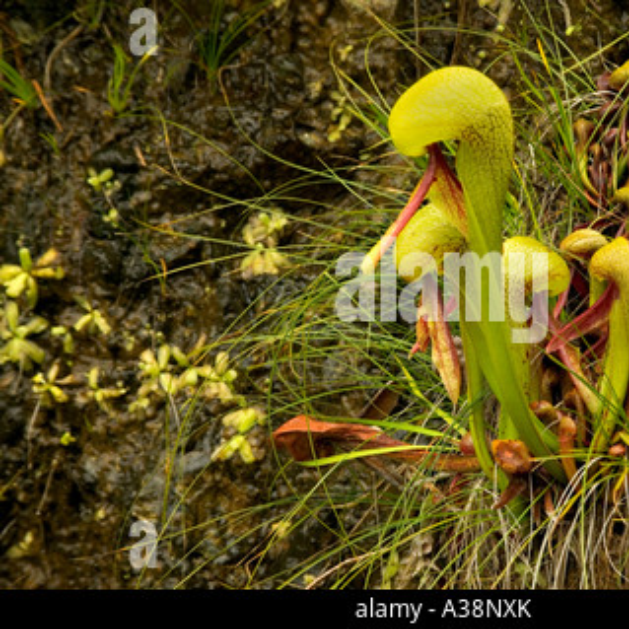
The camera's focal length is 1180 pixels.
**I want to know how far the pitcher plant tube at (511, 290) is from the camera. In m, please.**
0.949

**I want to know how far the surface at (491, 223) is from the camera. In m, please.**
0.904

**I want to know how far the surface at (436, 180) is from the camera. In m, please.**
0.895

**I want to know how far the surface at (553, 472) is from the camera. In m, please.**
0.994

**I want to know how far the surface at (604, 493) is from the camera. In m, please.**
1.013

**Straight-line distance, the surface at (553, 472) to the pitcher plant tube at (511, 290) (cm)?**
16.3

